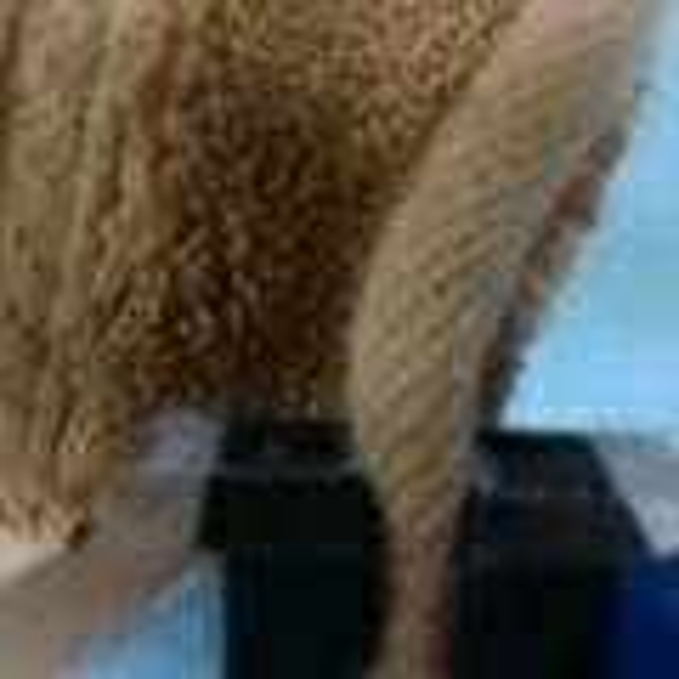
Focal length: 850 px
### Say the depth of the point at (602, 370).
0.159 m

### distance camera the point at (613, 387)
0.160 m

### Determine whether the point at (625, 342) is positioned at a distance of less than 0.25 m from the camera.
Yes

